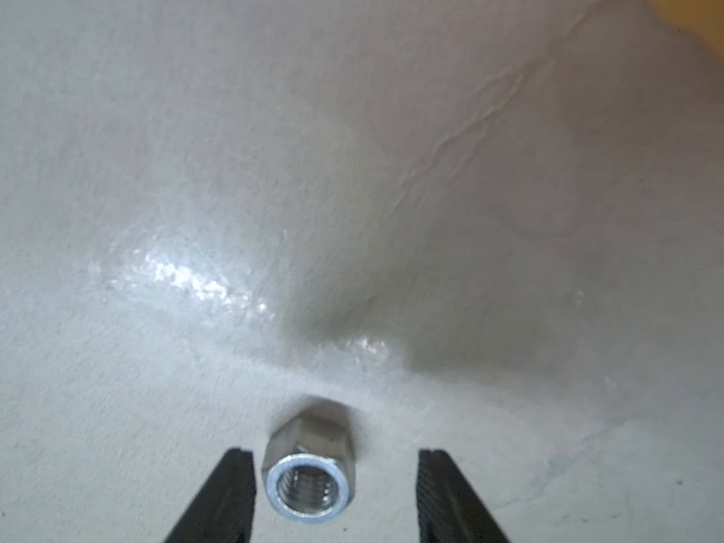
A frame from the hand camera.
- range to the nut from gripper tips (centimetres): 2.0
